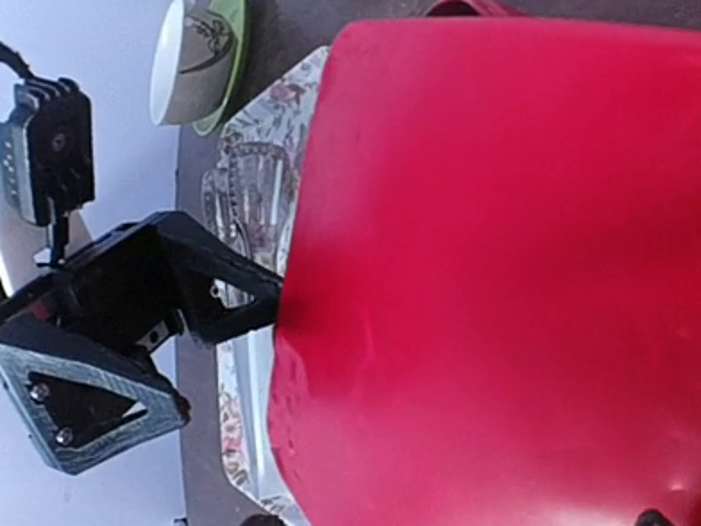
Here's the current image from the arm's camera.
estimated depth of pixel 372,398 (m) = 0.18
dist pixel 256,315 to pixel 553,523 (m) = 0.17
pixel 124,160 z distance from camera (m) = 0.74
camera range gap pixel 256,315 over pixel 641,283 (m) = 0.16
